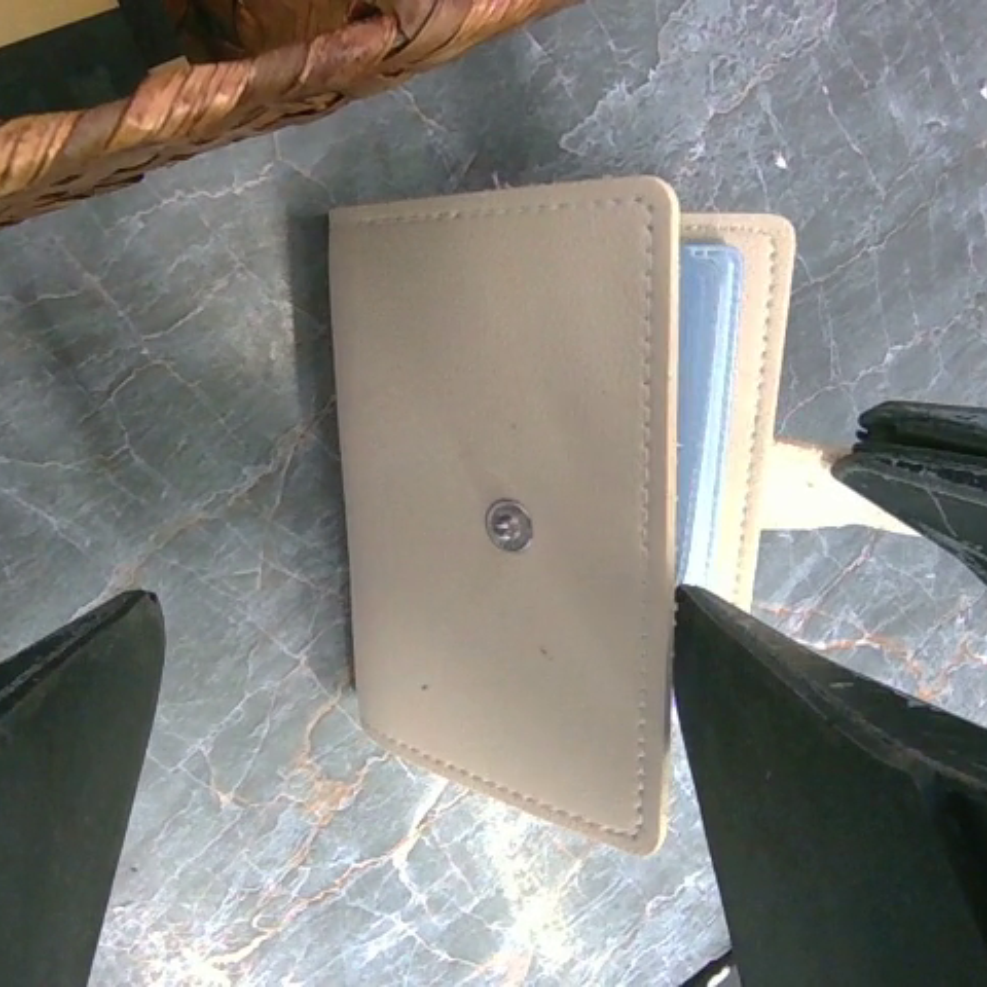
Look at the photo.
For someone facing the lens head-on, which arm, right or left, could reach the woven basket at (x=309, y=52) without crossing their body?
right
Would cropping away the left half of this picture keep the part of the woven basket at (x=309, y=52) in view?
no
